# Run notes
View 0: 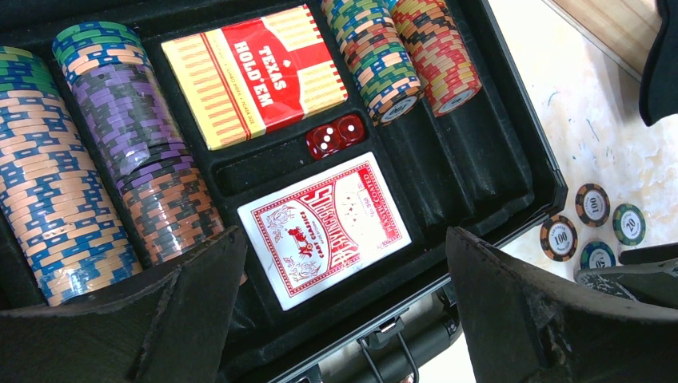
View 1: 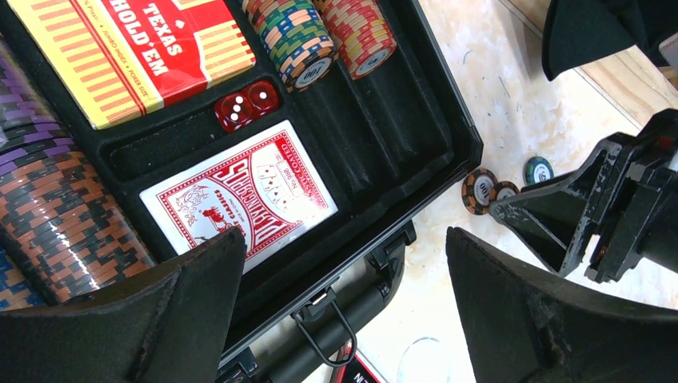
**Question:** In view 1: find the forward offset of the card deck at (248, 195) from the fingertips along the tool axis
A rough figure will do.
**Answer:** Approx. 4 centimeters.

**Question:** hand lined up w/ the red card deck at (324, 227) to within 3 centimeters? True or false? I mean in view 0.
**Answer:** False.

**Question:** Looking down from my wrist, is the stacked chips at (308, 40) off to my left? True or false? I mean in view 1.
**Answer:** True.

